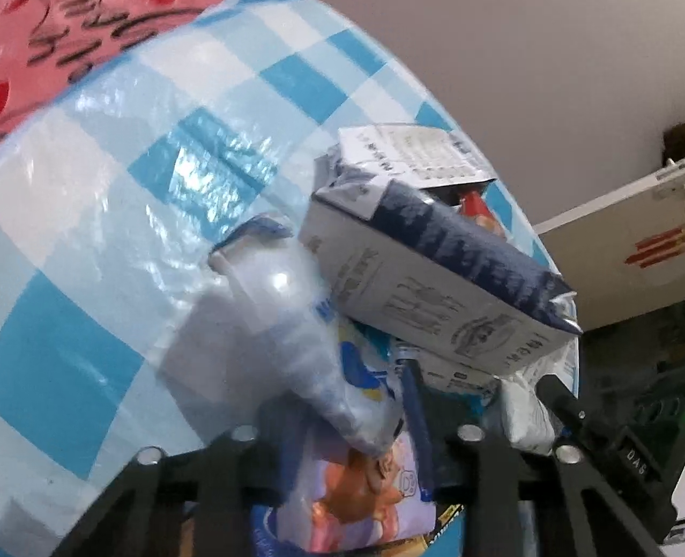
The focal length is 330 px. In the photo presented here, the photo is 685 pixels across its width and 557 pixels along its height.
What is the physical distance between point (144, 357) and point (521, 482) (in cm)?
12.6

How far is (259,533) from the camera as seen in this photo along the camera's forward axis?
3.62 inches

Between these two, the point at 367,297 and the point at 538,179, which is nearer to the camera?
the point at 367,297

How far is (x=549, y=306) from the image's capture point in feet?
0.385

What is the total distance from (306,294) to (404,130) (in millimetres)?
156

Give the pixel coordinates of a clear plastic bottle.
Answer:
(305, 335)

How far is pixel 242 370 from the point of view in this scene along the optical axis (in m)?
0.125

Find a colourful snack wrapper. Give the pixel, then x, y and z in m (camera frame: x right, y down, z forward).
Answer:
(357, 496), at (0.005, 0.079, 0.100)

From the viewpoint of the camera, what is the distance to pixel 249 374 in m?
0.126

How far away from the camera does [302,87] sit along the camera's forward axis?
197 mm

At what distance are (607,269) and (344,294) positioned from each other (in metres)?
1.416

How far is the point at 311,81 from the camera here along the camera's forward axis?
0.672ft

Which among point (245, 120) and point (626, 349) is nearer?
point (245, 120)

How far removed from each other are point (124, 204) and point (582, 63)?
4.504ft

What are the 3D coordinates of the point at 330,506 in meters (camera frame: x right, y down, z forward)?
(-0.005, 0.077, 0.092)

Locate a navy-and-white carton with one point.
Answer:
(432, 281)

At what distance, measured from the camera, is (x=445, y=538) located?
15.5cm

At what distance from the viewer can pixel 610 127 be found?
0.875 metres

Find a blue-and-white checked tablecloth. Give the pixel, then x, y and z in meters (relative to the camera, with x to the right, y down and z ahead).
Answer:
[95, 237], at (-0.096, -0.016, 0.101)

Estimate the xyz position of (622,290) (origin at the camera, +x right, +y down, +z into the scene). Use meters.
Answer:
(1.310, 0.045, 1.129)

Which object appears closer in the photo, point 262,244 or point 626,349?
point 262,244
